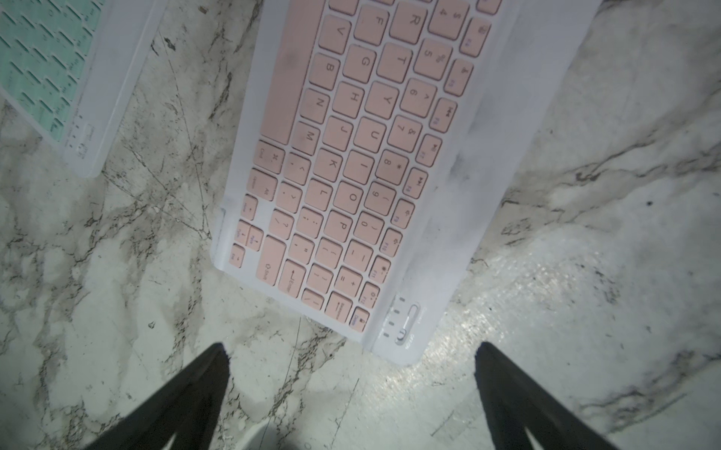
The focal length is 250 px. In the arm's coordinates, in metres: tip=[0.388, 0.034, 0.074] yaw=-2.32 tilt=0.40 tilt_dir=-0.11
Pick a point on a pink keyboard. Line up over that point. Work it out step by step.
Pink keyboard: at (376, 63)
Going straight down, the gripper lands at: (379, 292)
Gap right in the picture ≈ -0.004 m
Gap up in the picture ≈ 0.122 m
Picture right, in the arm's axes = (cos(yaw), sin(yaw)) = (cos(-2.32), sin(-2.32)) = (-0.681, -0.732)
Picture up, in the arm's axes = (-sin(yaw), cos(yaw)) = (0.732, -0.681)
Move = gap right × picture right + gap up × picture up = -0.004 × (-0.681, -0.732) + 0.122 × (0.732, -0.681) = (0.092, -0.080) m
Target = tip + move = (0.388, 0.034) + (0.092, -0.080) = (0.480, -0.046) m
Length of the move = √(0.092² + (-0.080)²) = 0.122 m
Lined up before moving (within 0.02 m)? 0.122 ≥ 0.02, so no
